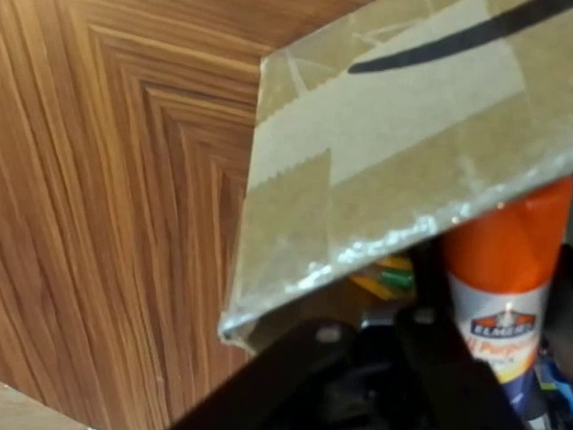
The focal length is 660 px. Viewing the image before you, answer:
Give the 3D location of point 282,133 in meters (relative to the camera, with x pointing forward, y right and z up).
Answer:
(0.173, -0.001, 0.021)

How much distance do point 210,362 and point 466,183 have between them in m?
0.23

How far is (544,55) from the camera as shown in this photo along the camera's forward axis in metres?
0.13

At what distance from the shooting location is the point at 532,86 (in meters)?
0.13

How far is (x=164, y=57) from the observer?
0.21 metres

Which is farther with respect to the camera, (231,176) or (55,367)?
(55,367)

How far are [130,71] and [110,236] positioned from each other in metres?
0.08

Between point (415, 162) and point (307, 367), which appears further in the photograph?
point (415, 162)

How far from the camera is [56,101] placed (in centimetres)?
22.8

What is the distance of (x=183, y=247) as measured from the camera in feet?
0.90

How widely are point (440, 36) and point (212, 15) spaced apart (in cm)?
7.7

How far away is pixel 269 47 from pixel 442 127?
0.298 feet

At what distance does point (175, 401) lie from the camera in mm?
352

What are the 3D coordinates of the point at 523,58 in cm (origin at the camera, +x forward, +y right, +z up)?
(13.3, 5.0, 3.3)

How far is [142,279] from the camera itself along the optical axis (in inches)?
11.31

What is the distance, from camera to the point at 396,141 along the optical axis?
14.2cm

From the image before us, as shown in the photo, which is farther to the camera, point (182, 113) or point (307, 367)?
point (182, 113)

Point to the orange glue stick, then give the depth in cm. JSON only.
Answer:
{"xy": [503, 316], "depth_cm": 14.7}
